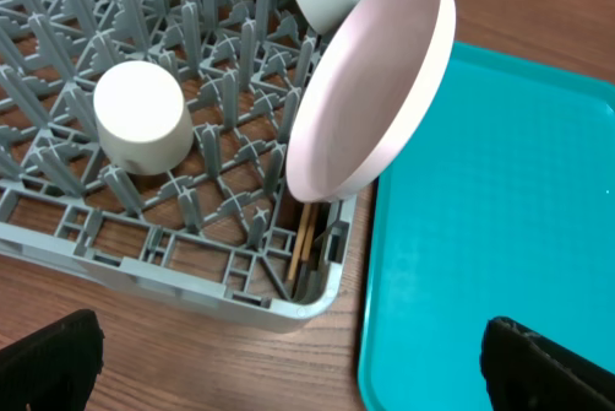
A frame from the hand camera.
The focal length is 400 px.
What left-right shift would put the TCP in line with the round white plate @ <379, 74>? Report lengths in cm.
6.6 cm to the right.
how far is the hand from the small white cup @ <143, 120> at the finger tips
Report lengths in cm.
20.8 cm.
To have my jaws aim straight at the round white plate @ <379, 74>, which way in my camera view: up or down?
Up.
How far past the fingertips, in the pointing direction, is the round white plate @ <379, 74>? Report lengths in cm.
24.3 cm.
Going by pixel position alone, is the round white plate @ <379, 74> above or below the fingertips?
Above.
